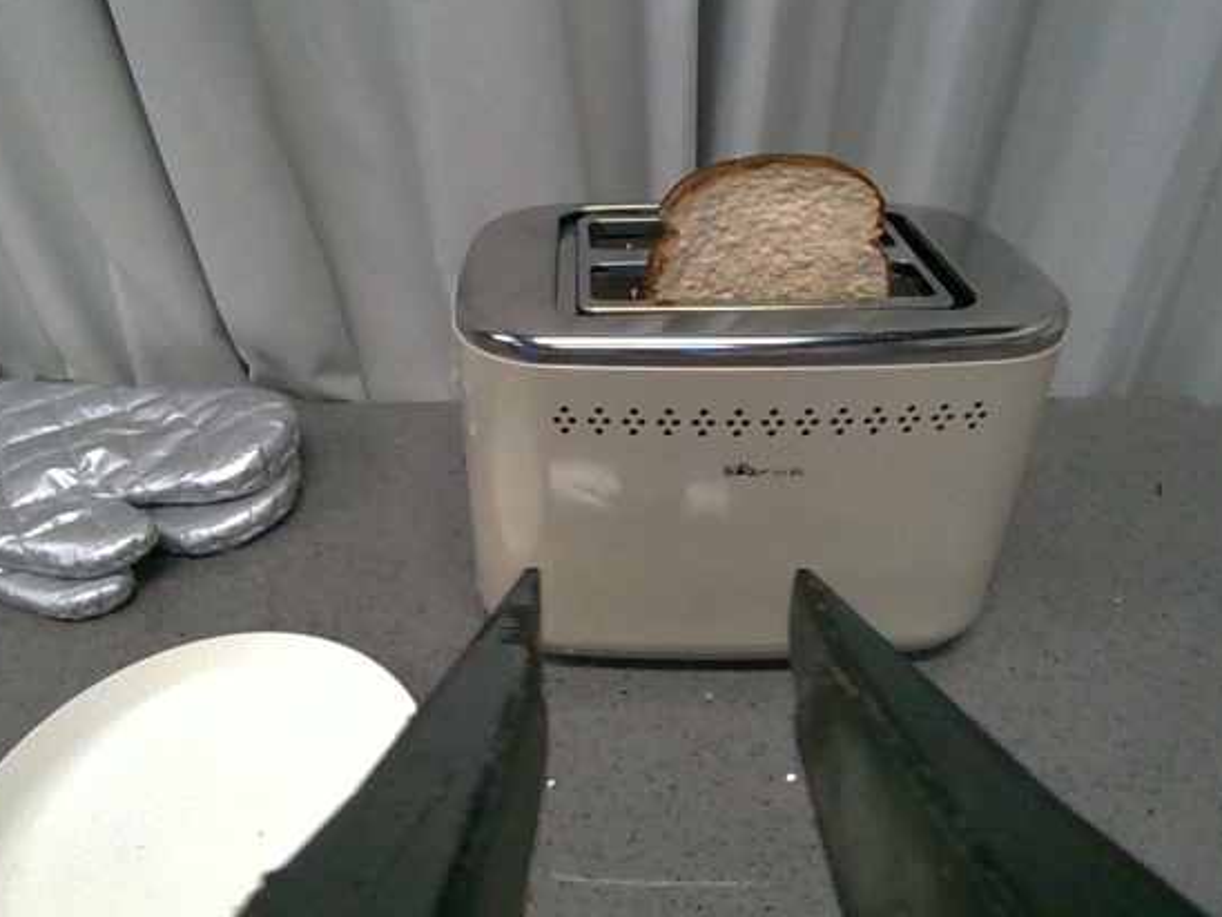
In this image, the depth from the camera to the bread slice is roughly 37.0 cm.
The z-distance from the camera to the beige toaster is 35.8 cm.
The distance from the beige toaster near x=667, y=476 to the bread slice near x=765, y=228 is 11.1 cm.
